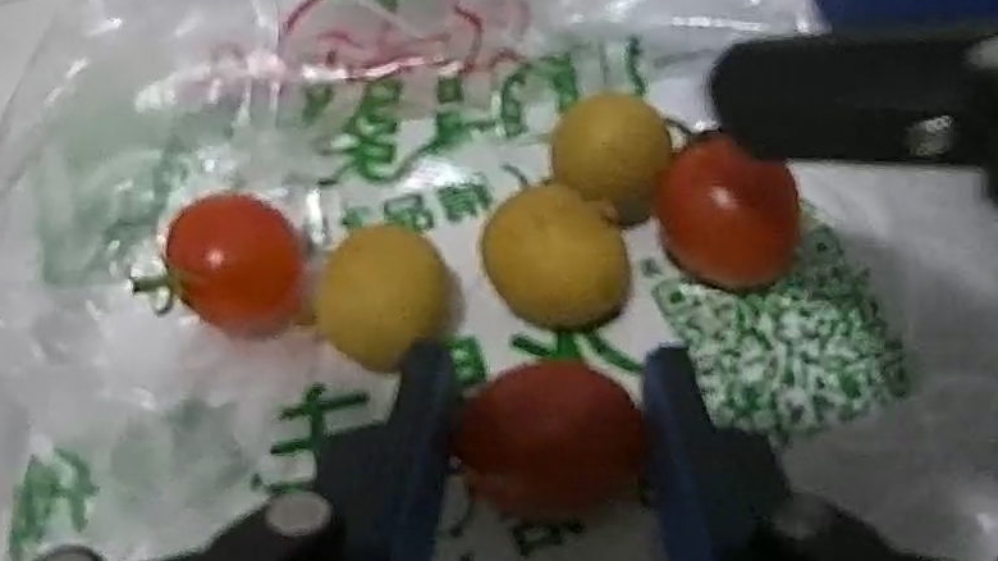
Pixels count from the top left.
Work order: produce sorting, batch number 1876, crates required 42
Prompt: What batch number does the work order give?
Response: The work order gives batch number 1876.

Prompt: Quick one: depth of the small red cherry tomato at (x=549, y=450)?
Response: 4.2 inches

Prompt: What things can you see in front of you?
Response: Red and yellow cherry tomatoes, printed plastic, gripper jaws, a black object

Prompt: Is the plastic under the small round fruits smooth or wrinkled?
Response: The plastic is wrinkled, with shiny creases in it.

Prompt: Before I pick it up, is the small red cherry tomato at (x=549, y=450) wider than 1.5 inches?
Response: No

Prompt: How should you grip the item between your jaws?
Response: Gently, so it isn't crushed

